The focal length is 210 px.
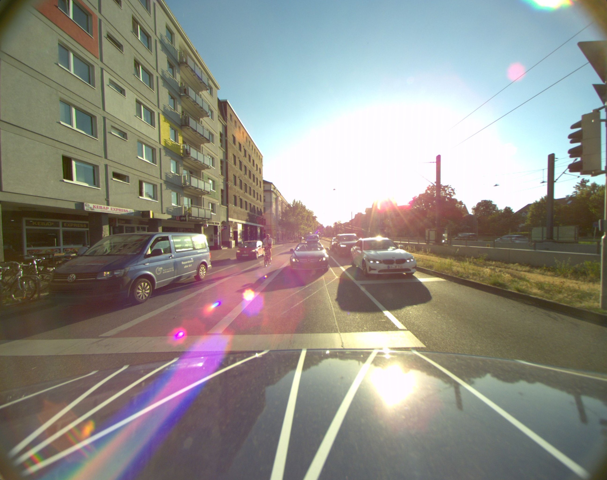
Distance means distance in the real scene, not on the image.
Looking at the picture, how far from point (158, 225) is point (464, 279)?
19752 millimetres

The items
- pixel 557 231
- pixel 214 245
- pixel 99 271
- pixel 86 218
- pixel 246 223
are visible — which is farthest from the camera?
pixel 246 223

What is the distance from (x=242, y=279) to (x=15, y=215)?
1255 cm

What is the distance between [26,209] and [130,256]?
31.6ft

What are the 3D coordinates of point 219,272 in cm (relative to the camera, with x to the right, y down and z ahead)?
(-454, 161, 1138)

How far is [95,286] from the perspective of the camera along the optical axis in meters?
4.77

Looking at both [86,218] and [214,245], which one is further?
[214,245]

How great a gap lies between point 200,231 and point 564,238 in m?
30.6

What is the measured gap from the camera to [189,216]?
20.5 m

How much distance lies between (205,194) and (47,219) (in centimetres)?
1224

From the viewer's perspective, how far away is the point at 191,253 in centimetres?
781

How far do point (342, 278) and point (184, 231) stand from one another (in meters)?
21.8

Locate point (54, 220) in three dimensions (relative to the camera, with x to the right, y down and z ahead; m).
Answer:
(-14.37, -1.23, 12.23)

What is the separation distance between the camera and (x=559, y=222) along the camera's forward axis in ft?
187

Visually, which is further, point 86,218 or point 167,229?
point 167,229

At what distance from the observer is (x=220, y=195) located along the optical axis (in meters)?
28.0

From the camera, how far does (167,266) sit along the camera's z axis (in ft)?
21.5

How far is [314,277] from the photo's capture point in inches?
356

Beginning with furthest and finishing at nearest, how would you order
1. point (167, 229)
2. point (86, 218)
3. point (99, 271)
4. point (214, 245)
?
point (214, 245) > point (167, 229) > point (86, 218) > point (99, 271)

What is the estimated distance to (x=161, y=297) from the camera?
21.9ft

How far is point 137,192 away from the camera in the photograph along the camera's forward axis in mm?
14824

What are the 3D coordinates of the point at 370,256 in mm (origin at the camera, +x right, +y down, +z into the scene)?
(2519, 561, 8184)

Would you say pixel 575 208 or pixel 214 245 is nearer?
pixel 214 245
